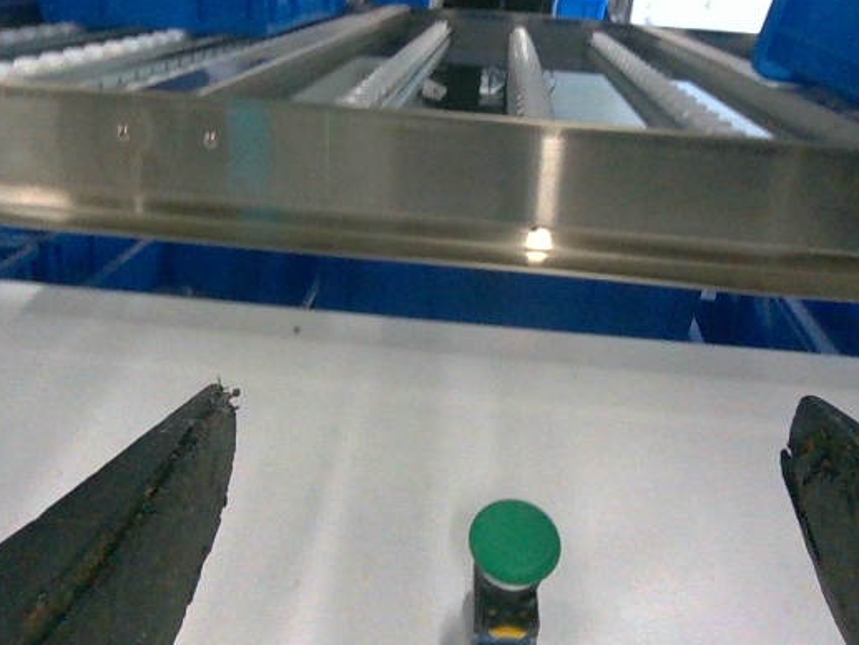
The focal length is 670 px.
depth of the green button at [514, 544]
26.6 centimeters
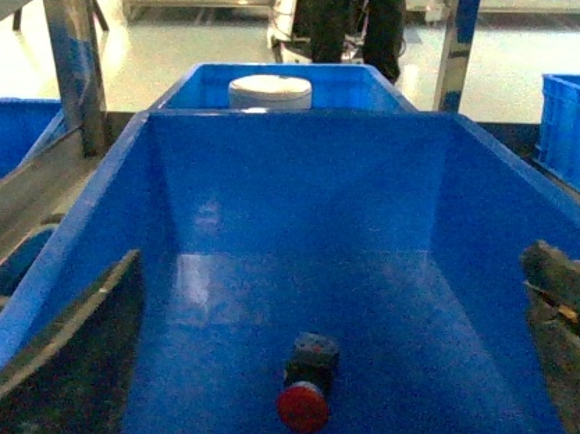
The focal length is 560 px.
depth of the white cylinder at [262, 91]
92.3 centimeters
